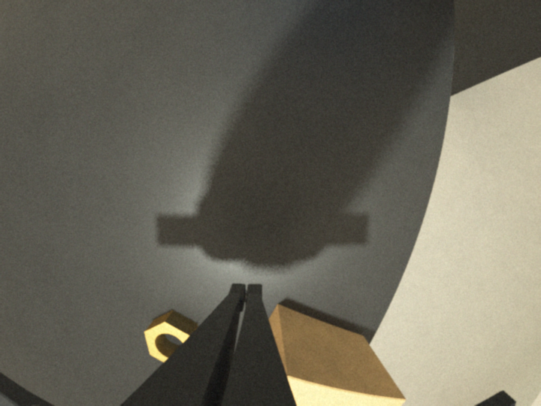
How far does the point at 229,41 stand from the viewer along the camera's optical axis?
167 mm

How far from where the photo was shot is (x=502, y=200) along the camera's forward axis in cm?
104.7

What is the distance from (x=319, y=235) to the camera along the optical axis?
179 millimetres

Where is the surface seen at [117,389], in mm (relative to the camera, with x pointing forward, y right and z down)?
(183, -161, 196)

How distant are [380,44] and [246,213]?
0.177 metres

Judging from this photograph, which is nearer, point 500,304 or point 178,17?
point 178,17

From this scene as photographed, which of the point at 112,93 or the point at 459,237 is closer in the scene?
the point at 112,93

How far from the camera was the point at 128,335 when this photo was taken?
179mm

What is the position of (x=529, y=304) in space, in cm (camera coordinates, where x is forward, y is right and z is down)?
(111.9, 201.3, 78.6)

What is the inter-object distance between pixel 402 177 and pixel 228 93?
145mm

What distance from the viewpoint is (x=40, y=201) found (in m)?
0.169

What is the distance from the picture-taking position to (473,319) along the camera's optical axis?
108.9cm

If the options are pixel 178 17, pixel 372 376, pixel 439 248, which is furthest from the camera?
pixel 439 248

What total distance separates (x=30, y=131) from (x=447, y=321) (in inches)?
66.96

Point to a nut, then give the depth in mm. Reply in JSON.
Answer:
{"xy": [168, 325], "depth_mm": 159}

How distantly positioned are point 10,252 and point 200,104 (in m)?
0.267

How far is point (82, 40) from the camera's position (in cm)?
16.0

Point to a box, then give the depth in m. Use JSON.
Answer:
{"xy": [330, 364], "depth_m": 0.123}

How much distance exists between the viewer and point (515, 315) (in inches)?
43.92
